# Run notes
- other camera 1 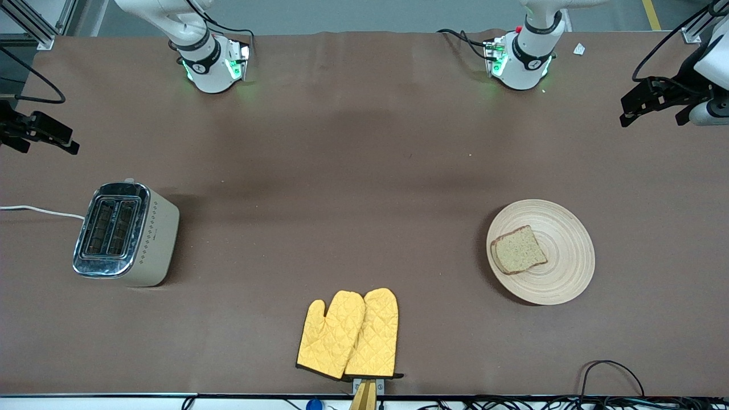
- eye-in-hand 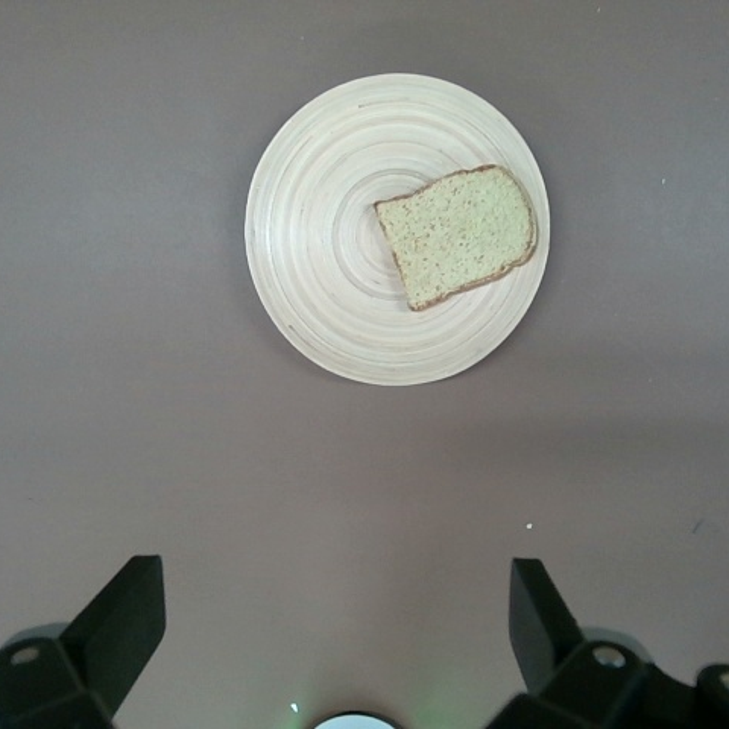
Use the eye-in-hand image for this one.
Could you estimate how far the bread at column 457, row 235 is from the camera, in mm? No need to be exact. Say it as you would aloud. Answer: five hundred eighty millimetres
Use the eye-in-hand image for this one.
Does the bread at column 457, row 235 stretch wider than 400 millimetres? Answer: no
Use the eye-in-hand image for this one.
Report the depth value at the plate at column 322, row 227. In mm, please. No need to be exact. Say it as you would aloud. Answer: six hundred ten millimetres
